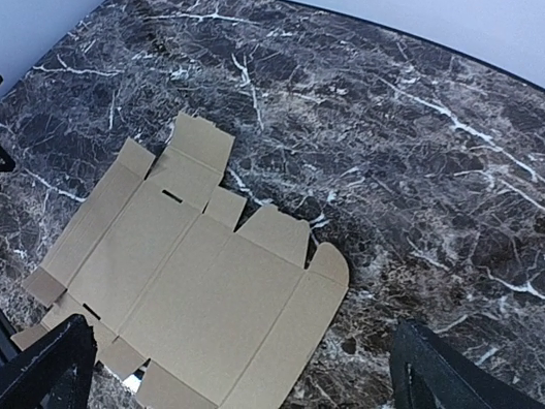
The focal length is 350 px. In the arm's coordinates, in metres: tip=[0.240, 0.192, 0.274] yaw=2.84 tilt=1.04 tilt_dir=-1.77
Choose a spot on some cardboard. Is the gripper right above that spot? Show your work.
Cardboard: pixel (184, 292)
Where the gripper would land: (290, 360)
Error right in the picture ≈ -0.114 m
Error up in the picture ≈ 0.074 m
Picture right, in the arm's axes = (cos(yaw), sin(yaw)) = (cos(2.84), sin(2.84)) = (-0.955, 0.297)
Picture up, in the arm's axes = (-sin(yaw), cos(yaw)) = (-0.297, -0.955)
Move = error right × picture right + error up × picture up = -0.114 × (-0.955, 0.297) + 0.074 × (-0.297, -0.955) = (0.087, -0.105) m
New position = tip + move = (0.240, 0.192) + (0.087, -0.105) = (0.327, 0.087) m
Distance to move = √(0.087² + (-0.105)²) = 0.136 m
Lined up (within 0.02 m)? 0.136 ≥ 0.02, so no
